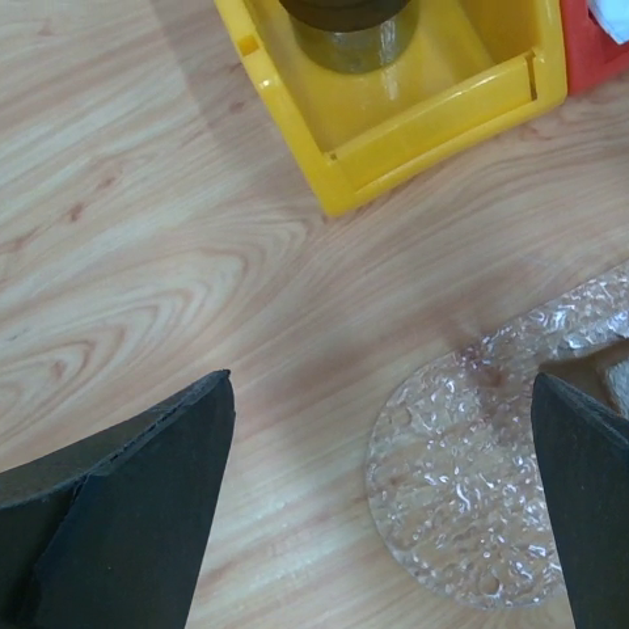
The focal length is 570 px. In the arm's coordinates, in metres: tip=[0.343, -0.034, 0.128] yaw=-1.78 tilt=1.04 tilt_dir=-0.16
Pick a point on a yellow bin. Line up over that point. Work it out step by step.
Yellow bin: at (389, 136)
Spot straight below the gripper: (400, 394)
Offset right in the image ≈ -0.004 m
Offset up in the image ≈ 0.105 m
Image right, in the arm's axes = (cos(yaw), sin(yaw)) = (cos(-1.78), sin(-1.78)) = (-0.208, -0.978)
Image up, in the arm's axes = (-sin(yaw), cos(yaw)) = (0.978, -0.208)
Move = offset right × image right + offset up × image up = -0.004 × (-0.208, -0.978) + 0.105 × (0.978, -0.208) = (0.104, -0.018) m
Goal = tip + move = (0.343, -0.034) + (0.104, -0.018) = (0.447, -0.052) m
Distance to move = √(0.104² + (-0.018)²) = 0.106 m
Lined up before the move (within 0.02 m)? 0.106 ≥ 0.02, so no
